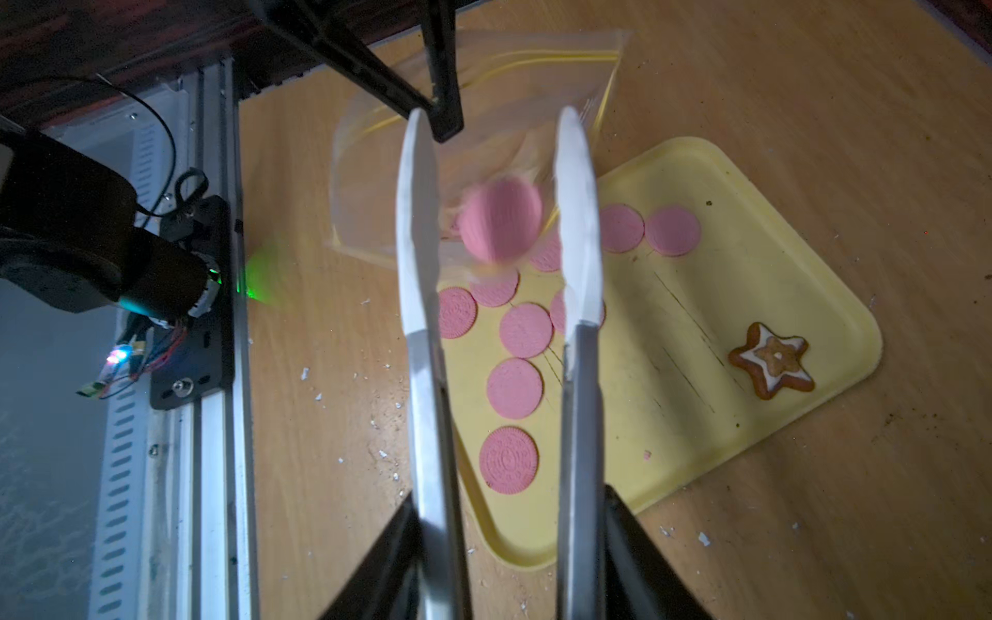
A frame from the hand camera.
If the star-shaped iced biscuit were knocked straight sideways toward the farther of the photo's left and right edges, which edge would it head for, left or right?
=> Left
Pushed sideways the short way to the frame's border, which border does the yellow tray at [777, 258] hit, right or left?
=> Right
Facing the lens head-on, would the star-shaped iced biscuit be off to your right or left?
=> Left
